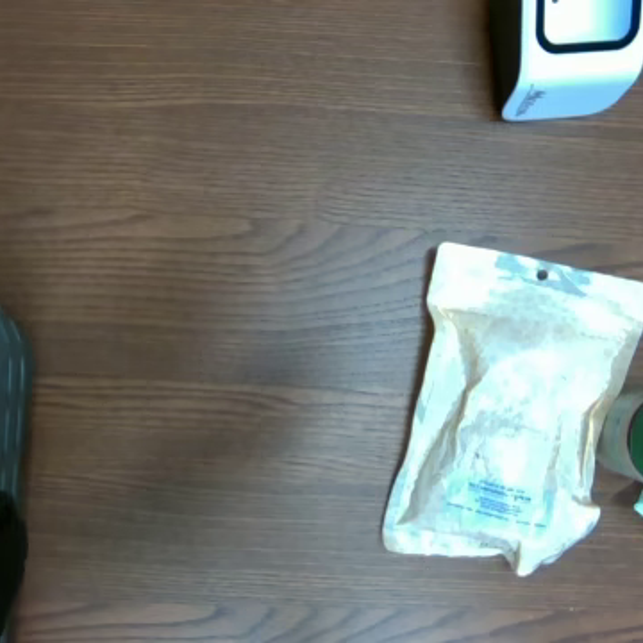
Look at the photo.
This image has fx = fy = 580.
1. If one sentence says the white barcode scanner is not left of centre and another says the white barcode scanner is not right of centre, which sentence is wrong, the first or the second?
the second
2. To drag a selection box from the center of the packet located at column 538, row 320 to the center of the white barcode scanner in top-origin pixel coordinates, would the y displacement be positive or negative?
negative
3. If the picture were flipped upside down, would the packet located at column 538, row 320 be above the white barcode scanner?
yes
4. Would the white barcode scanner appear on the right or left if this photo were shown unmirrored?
right
